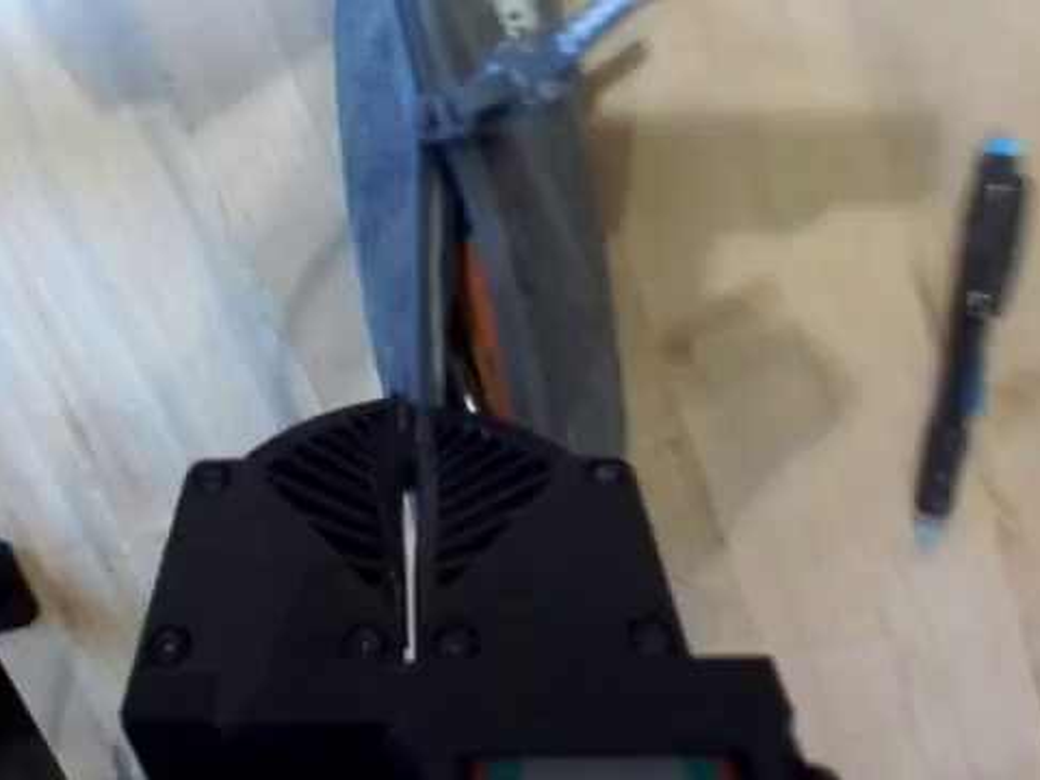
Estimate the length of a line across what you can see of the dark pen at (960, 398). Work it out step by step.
Real size: about 14.6 cm
Edge pixels: (934, 540), (1009, 140)
Size in pixels = sqrt((1009 - 934)^2 + (540 - 140)^2) = 407 px
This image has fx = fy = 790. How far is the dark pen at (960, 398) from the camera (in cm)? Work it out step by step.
Depth = focal length * real size / size in pixels = 790 * 14.6 / 407 = 28.3 cm
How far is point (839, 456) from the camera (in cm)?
30.0
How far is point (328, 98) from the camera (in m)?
0.302
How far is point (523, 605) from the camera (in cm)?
11.9
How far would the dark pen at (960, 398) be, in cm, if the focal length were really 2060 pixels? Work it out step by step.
Depth = focal length * real size / size in pixels = 2060 * 14.6 / 407 = 73.9 cm
